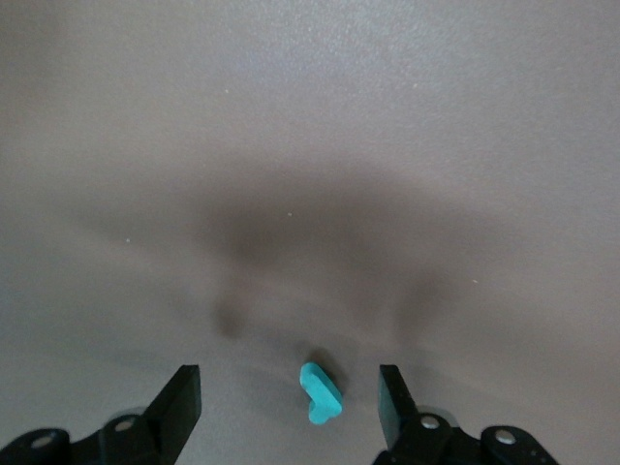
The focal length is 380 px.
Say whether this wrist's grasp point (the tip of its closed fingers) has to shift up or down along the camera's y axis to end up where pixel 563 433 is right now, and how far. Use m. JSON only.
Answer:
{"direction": "down", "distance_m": 0.027}

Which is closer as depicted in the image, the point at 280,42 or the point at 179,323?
the point at 280,42

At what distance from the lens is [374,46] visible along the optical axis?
127 mm

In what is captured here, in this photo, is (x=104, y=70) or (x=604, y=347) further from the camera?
(x=604, y=347)

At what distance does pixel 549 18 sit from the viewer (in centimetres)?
12.3

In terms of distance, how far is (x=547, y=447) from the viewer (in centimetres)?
17.2

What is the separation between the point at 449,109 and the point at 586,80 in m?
0.047

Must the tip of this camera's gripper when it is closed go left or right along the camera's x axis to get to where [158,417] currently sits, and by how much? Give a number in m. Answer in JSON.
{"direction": "left", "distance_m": 0.038}

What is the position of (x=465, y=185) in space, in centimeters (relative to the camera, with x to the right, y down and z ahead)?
(5.7, -1.9, 13.9)

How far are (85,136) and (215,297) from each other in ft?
0.259

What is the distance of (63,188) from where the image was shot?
0.145 meters

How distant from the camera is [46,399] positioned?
175 mm

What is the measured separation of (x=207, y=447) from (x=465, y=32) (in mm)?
206

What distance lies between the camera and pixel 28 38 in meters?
0.130

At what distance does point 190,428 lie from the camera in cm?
14.2

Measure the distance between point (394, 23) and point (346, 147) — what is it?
4.3 centimetres

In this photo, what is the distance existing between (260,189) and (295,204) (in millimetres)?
15

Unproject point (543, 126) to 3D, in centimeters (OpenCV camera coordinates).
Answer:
(8.2, -3.9, 13.2)

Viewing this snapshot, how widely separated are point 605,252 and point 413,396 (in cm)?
9.8

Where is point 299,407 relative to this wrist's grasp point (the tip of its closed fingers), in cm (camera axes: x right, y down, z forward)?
(0.4, 1.6, 0.7)

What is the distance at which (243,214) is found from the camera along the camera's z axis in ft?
0.476

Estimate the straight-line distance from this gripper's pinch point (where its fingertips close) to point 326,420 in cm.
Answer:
2.9

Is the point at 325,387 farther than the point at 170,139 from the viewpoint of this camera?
Yes

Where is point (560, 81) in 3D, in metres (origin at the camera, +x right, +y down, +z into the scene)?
(0.085, -0.053, 0.128)

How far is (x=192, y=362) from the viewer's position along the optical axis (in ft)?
0.544
